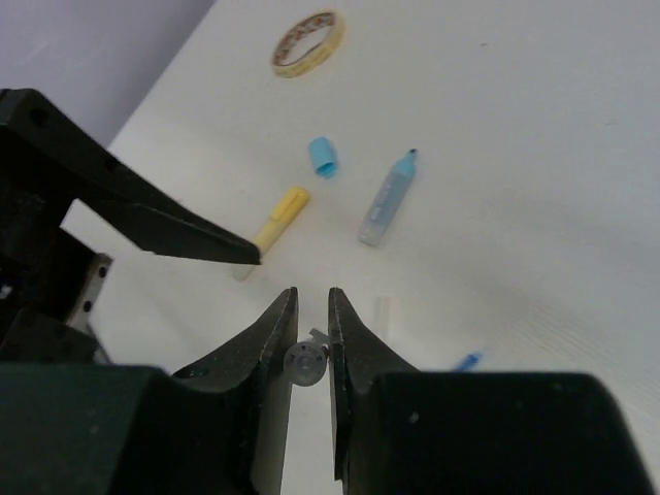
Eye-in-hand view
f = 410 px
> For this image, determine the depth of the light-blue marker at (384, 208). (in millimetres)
380 millimetres
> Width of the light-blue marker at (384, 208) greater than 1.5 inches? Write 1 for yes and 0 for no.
0
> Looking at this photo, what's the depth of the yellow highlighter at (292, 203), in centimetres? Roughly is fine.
43 centimetres
